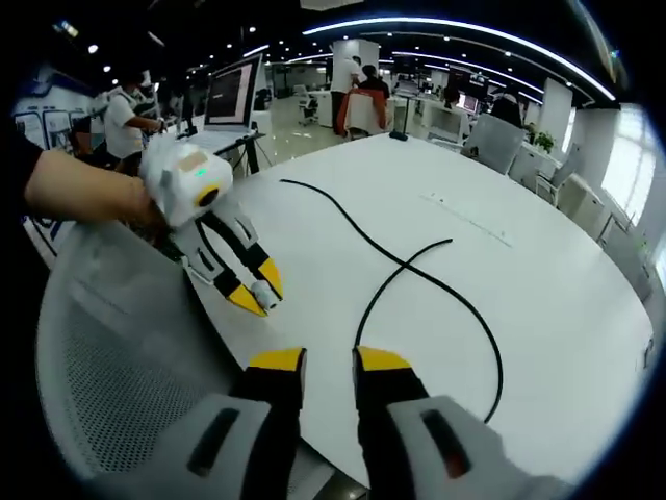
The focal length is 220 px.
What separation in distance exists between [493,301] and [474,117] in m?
3.119

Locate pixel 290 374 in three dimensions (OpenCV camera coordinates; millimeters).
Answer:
(-18, 49, 78)

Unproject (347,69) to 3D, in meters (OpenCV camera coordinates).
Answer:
(0.222, -3.216, 2.857)

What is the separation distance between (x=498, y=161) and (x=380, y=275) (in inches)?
51.74

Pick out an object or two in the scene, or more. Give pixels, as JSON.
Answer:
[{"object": "cable", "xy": [406, 266]}, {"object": "worktop", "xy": [540, 313]}]

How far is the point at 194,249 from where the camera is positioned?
18.2cm

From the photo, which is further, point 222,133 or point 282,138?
point 282,138

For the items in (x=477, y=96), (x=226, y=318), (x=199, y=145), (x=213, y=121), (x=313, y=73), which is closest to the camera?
(x=226, y=318)

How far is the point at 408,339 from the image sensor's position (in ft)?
0.942

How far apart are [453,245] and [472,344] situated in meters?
0.228

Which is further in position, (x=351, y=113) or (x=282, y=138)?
(x=282, y=138)

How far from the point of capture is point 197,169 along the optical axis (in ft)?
0.460

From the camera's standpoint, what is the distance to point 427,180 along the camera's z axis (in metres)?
0.648

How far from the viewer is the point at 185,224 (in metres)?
0.175

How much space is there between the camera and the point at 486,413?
188 millimetres

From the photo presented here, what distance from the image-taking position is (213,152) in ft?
1.545

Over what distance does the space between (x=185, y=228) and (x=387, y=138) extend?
1085mm

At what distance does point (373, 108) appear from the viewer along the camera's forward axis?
2493 mm
